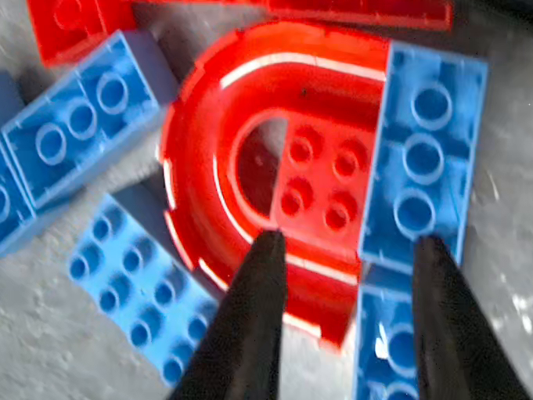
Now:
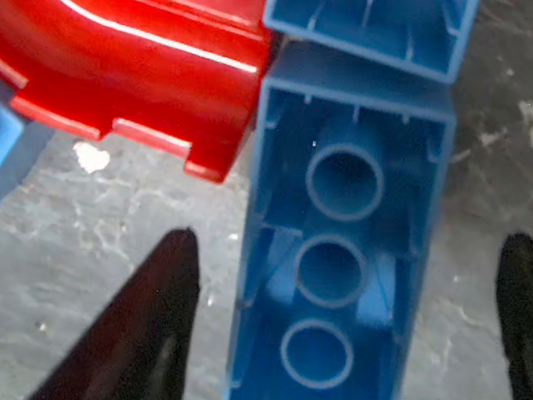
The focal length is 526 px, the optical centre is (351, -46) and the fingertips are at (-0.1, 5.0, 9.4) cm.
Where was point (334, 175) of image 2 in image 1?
[400, 345]
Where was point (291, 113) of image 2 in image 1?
[374, 307]
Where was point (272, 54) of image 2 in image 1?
[362, 272]
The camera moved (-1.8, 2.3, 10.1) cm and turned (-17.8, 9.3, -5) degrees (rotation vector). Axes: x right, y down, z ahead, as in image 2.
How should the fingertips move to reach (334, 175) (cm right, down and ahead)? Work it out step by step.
Match in image 1: (400, 345)
Lens distortion: small, but non-square pixels can throw off triangulation
Depth by eye ~ 9.0 cm
Right of the camera ~ -0.3 cm
Down from the camera ~ 3.6 cm
Offset = (right, down, depth) - fingertips = (-0.3, 3.6, 9.0) - (-0.1, 5.0, 9.4) = (-0.2, -1.4, -0.4) cm
Would closing now pinch that exact spot? maybe
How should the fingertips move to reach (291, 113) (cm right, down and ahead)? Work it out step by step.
Match in image 1: (374, 307)
Lens distortion: small, but non-square pixels can throw off triangulation
Depth by eye ~ 9.1 cm
Right of the camera ~ -1.0 cm
Down from the camera ~ 2.6 cm
Offset = (right, down, depth) - fingertips = (-1.0, 2.6, 9.1) - (-0.1, 5.0, 9.4) = (-0.9, -2.4, -0.3) cm
Would closing now pinch that exact spot? no
